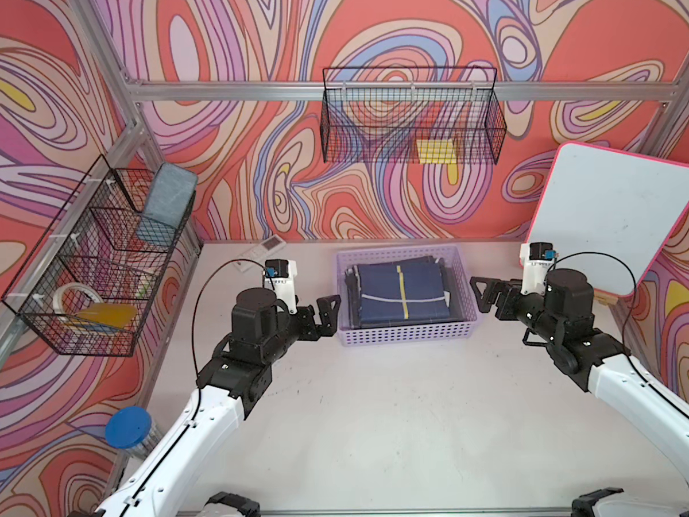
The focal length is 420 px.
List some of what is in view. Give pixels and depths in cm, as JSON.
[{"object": "grey blue sponge block", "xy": [172, 189], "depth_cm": 82.2}]
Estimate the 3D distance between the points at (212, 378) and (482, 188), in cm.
85.7
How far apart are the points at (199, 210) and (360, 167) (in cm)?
47.3
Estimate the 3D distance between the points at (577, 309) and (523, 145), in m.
0.567
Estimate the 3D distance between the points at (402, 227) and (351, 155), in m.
0.278
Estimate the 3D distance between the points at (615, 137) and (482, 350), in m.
0.608
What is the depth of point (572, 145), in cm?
87.5
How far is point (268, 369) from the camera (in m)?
0.599
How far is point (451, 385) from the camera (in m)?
0.947
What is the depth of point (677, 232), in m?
0.929
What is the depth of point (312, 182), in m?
1.122
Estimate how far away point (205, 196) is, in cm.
114.2
